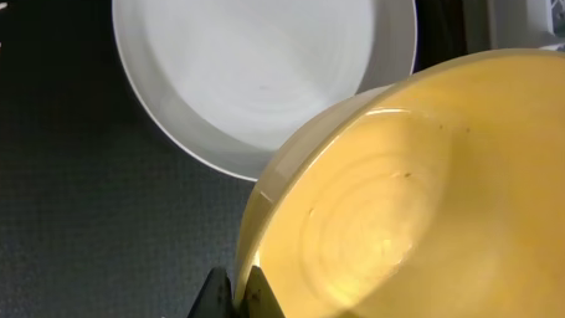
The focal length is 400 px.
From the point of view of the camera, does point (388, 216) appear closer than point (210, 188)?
Yes

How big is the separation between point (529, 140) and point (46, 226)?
0.212 metres

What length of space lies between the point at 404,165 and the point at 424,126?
0.046 feet

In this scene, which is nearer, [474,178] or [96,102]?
[474,178]

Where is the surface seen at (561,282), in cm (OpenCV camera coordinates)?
(8.8, 3.9, 13.8)

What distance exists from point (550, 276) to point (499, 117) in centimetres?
5.7

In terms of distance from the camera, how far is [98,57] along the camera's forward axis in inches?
8.07

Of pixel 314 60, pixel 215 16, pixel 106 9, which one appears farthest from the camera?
pixel 314 60

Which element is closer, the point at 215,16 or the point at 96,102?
the point at 96,102

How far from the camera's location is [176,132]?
0.688 ft

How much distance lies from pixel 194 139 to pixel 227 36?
6.6 centimetres

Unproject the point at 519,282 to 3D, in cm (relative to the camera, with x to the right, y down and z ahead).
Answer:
(7.9, 4.1, 14.4)

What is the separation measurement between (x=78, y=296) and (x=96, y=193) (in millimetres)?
56

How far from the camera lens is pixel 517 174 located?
13.6cm

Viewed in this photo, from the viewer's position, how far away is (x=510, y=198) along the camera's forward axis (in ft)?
0.460

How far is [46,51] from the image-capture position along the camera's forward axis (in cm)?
19.3

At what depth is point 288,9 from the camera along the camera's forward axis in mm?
250

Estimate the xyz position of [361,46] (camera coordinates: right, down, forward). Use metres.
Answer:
(0.052, -0.075, 0.272)

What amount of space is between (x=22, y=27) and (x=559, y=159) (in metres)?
0.230

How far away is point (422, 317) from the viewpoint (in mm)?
148

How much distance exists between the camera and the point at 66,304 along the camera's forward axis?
0.205 meters

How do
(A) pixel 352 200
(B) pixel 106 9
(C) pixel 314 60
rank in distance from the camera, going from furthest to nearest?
(C) pixel 314 60 > (B) pixel 106 9 > (A) pixel 352 200

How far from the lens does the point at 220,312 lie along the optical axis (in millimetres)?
70
